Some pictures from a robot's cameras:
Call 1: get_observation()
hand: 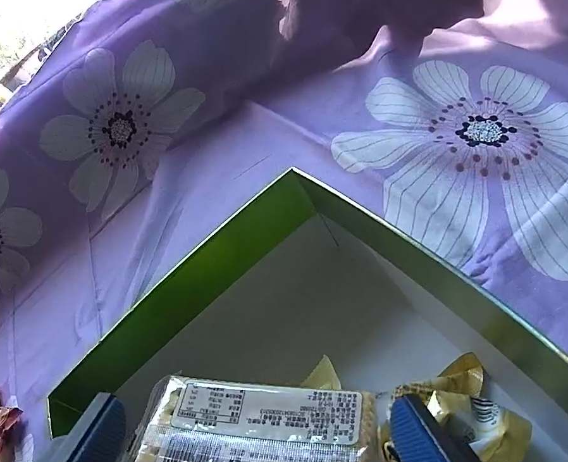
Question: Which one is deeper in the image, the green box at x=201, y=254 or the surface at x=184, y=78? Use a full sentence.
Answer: Of the pair the surface at x=184, y=78 and the green box at x=201, y=254, the one farther out is the surface at x=184, y=78.

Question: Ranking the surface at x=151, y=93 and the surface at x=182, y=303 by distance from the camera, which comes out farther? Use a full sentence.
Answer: For the surface at x=151, y=93 versus the surface at x=182, y=303, the deeper object is the surface at x=151, y=93.

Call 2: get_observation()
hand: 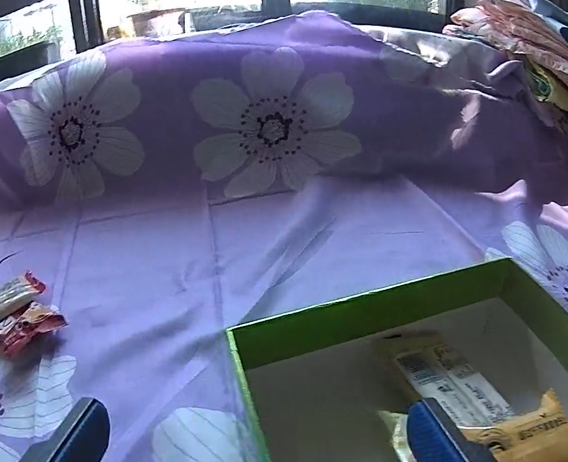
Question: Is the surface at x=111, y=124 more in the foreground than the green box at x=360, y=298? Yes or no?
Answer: No

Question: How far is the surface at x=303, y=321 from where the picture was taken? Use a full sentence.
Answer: In this image, the depth of the surface at x=303, y=321 is roughly 206 mm.

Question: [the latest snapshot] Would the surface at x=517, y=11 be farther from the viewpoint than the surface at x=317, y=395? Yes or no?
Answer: Yes

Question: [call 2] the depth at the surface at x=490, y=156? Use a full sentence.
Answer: In camera coordinates, the surface at x=490, y=156 has a depth of 498 mm.

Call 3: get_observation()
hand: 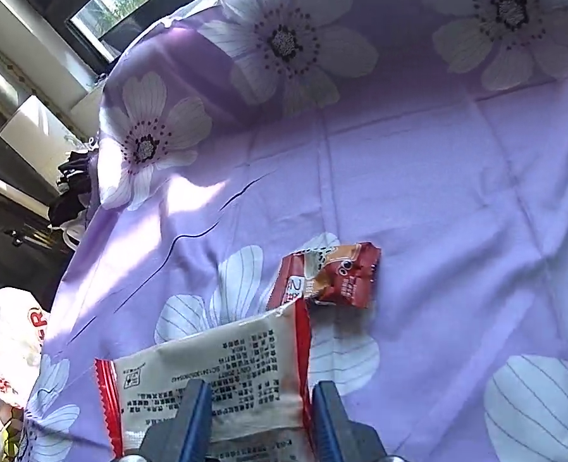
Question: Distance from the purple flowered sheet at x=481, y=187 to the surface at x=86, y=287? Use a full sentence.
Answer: The estimated distance from the purple flowered sheet at x=481, y=187 to the surface at x=86, y=287 is 476 mm.

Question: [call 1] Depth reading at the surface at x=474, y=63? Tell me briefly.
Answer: The scene depth at the surface at x=474, y=63 is 342 mm.

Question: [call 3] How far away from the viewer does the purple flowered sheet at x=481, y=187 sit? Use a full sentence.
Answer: The range from the camera to the purple flowered sheet at x=481, y=187 is 276 mm.

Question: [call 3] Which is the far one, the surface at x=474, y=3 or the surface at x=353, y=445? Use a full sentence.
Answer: Of the surface at x=474, y=3 and the surface at x=353, y=445, the one sitting further away is the surface at x=474, y=3.

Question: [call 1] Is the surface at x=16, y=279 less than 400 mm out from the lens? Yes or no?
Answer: No

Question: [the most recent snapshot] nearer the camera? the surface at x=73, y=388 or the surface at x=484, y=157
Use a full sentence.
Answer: Checking the surface at x=73, y=388 against the surface at x=484, y=157, the one with less depth is the surface at x=484, y=157.

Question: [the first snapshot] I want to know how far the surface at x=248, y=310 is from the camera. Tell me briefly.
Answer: The scene depth at the surface at x=248, y=310 is 232 mm.

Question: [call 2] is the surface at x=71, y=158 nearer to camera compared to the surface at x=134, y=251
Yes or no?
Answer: No

